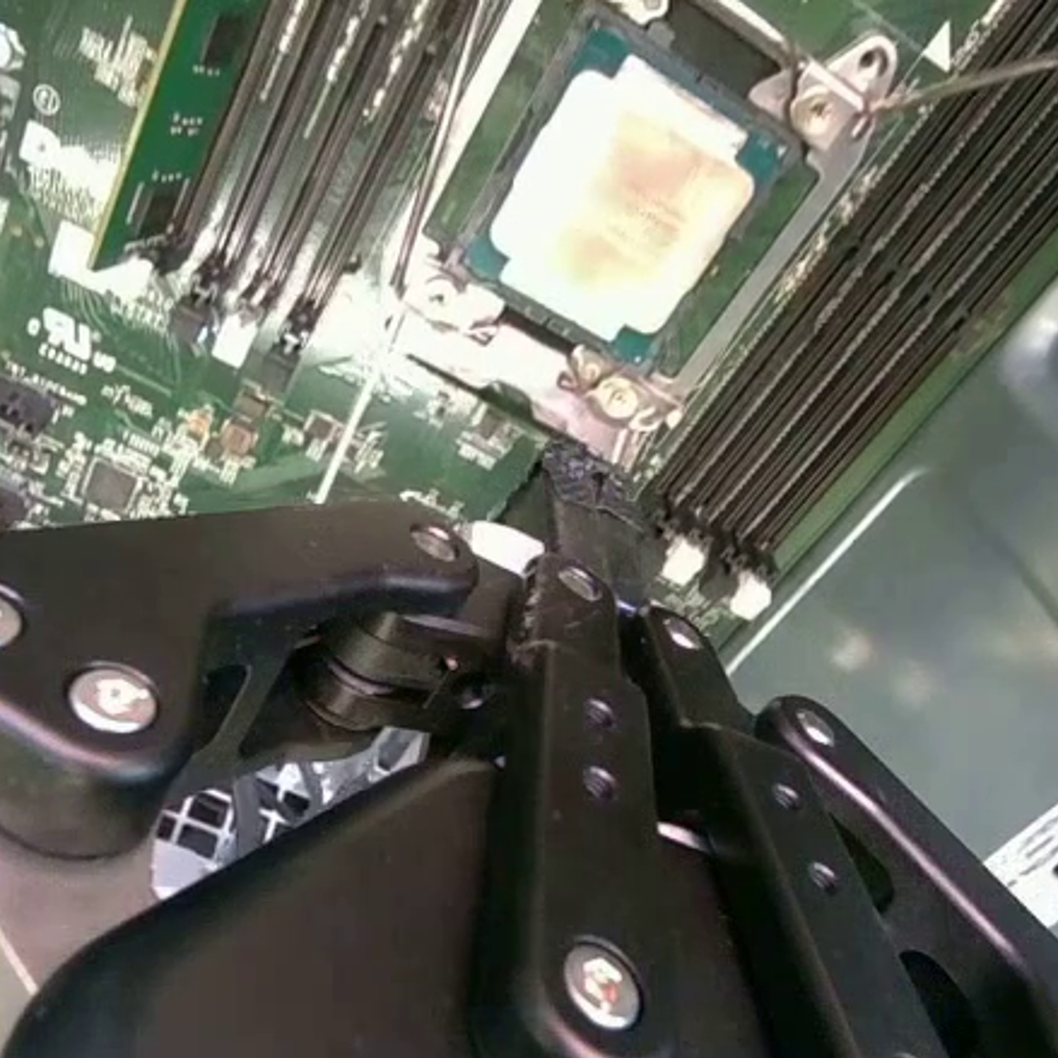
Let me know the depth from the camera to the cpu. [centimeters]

19.1cm

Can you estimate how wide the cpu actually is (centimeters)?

4.3cm

